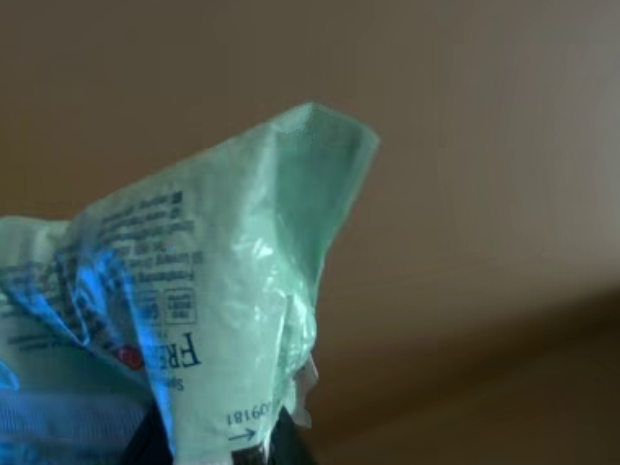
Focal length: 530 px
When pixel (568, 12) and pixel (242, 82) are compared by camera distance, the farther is pixel (568, 12).
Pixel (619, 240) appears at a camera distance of 54.8 cm.
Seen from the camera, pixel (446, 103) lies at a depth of 30.7 cm.
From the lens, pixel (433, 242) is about 42.7 cm away.
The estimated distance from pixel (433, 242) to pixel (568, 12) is 18.7 cm.
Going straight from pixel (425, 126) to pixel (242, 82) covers 11.9 cm.
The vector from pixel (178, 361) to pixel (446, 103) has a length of 26.6 cm.
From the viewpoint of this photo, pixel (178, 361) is 7.4 cm away.
